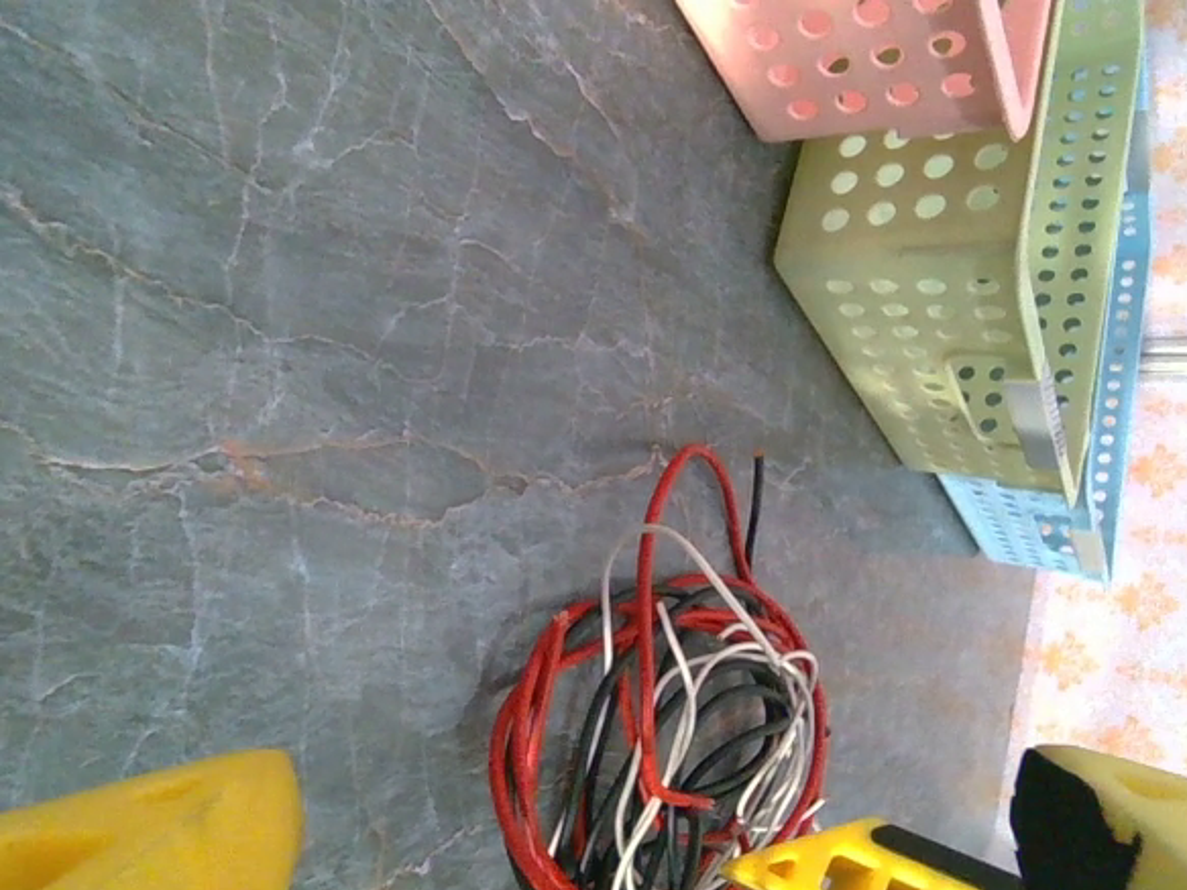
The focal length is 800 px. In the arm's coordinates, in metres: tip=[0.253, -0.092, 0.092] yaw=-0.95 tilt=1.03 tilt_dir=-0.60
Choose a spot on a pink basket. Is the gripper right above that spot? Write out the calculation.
Pink basket: at (811, 70)
Going straight down, the gripper lands at: (257, 657)
Error right in the picture ≈ 0.157 m
Error up in the picture ≈ 0.131 m
Picture right, in the arm's axes = (cos(yaw), sin(yaw)) = (cos(-0.95), sin(-0.95)) = (0.582, -0.813)
Picture up, in the arm's axes = (-sin(yaw), cos(yaw)) = (0.813, 0.582)
Move = error right × picture right + error up × picture up = 0.157 × (0.582, -0.813) + 0.131 × (0.813, 0.582) = (0.198, -0.051) m
New position = tip + move = (0.253, -0.092) + (0.198, -0.051) = (0.451, -0.143) m
Length of the move = √(0.198² + (-0.051)²) = 0.204 m
Lined up (within 0.02 m)? 0.204 ≥ 0.02, so no
